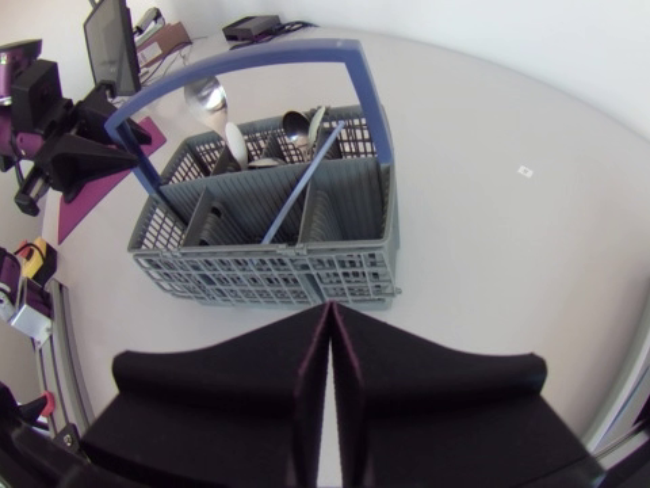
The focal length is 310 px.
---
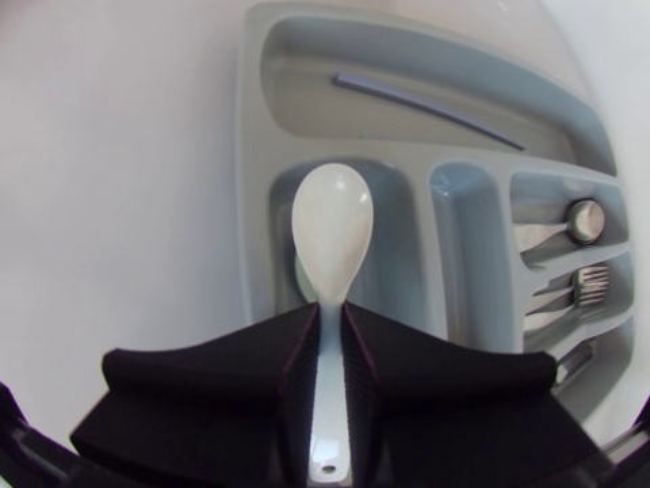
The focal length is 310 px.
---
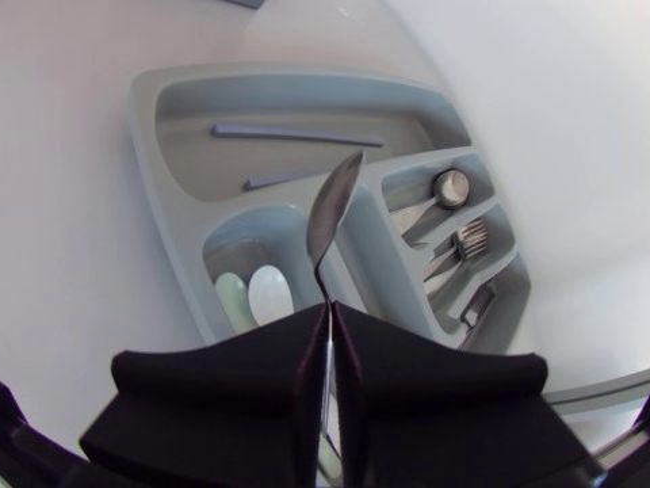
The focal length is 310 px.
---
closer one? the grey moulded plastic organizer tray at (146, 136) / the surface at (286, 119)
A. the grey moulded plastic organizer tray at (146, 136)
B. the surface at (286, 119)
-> A.
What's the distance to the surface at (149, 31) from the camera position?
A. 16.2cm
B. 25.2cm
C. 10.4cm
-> A.
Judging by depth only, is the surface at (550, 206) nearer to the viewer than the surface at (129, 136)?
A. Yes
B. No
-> B.
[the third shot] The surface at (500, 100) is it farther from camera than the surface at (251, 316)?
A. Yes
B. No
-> A.
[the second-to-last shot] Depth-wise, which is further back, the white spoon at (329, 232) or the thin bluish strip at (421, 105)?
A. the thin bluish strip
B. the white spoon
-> A.
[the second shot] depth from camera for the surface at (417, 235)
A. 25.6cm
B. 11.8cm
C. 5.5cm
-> B.
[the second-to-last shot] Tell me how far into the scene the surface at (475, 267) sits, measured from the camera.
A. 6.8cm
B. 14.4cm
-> B.
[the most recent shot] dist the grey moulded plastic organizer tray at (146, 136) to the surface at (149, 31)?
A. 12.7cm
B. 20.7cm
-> A.
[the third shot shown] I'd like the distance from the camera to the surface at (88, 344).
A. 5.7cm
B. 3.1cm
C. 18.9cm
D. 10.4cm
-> D.
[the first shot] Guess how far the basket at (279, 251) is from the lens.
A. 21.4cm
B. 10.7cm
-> A.
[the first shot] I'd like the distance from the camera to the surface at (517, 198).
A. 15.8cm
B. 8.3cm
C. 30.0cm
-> C.
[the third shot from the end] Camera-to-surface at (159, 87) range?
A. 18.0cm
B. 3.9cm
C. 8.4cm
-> A.
